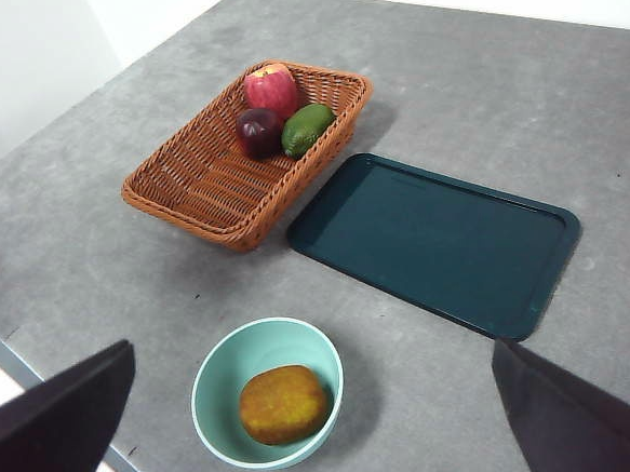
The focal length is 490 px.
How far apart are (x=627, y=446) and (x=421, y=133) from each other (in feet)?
1.864

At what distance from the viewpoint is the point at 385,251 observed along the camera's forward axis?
0.502 metres

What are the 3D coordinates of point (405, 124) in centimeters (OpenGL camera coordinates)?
(11.7, 14.4, -63.1)

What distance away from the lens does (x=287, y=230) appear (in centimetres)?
54.5

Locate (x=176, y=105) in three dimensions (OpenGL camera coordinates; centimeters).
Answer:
(-21.8, 20.6, -76.9)

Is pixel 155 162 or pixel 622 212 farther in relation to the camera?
pixel 155 162

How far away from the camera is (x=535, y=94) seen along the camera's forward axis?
619 millimetres

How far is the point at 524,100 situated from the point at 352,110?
0.226 metres

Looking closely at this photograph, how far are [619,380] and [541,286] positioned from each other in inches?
3.74

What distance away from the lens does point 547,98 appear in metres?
0.610

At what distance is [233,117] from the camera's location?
65.1cm

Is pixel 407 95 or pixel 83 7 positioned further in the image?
pixel 83 7

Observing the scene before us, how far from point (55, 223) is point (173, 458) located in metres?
0.376

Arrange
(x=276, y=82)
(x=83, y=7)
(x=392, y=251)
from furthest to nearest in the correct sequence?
(x=83, y=7)
(x=276, y=82)
(x=392, y=251)

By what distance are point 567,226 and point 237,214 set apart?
0.350 metres

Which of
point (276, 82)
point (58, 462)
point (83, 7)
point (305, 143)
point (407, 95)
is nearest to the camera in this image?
point (58, 462)

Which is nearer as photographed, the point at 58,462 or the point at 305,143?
the point at 58,462

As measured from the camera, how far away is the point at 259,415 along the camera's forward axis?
376mm

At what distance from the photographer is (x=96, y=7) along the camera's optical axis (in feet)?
4.357

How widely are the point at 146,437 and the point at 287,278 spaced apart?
196mm

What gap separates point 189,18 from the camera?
3.804 feet

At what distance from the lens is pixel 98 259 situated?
0.580m

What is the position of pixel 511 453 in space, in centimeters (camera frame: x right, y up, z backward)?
(14.6, -16.2, -36.4)
